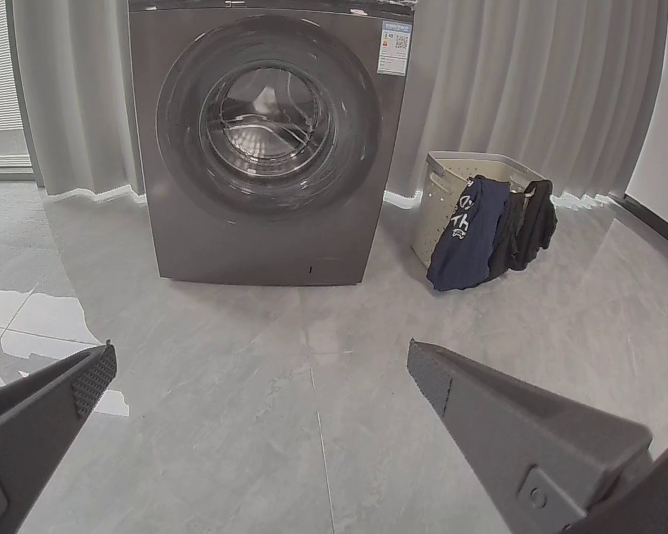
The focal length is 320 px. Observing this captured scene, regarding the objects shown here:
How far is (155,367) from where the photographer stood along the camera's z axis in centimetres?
64.8

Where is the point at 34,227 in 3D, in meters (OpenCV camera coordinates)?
(-1.137, -0.088, 0.870)

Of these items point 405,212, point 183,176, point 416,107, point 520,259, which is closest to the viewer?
point 183,176

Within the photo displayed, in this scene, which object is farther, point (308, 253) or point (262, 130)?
point (308, 253)

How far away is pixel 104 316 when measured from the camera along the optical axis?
70.3cm

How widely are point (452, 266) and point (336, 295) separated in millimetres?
338

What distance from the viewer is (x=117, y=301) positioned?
75.0cm

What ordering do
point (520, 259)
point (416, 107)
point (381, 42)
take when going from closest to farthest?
point (381, 42), point (520, 259), point (416, 107)

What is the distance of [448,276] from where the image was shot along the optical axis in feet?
3.050

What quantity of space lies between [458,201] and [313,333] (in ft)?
1.759

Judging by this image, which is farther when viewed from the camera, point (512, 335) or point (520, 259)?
point (520, 259)

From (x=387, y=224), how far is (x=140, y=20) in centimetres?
111.2

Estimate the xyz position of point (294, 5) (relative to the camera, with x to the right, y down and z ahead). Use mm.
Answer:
(-50, -485, 463)

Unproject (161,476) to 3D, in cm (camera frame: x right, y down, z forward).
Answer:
(-28.2, 40.3, 48.8)

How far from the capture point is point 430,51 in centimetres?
107.0

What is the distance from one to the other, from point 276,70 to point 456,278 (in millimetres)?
714

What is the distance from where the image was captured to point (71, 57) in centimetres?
70.4

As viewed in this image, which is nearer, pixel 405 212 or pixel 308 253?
pixel 308 253

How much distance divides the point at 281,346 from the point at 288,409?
0.539ft

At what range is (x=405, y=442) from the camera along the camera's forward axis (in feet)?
2.119

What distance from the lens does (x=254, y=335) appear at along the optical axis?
2.574ft

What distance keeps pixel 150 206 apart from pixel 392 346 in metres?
0.704

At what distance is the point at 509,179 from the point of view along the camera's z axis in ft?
3.614
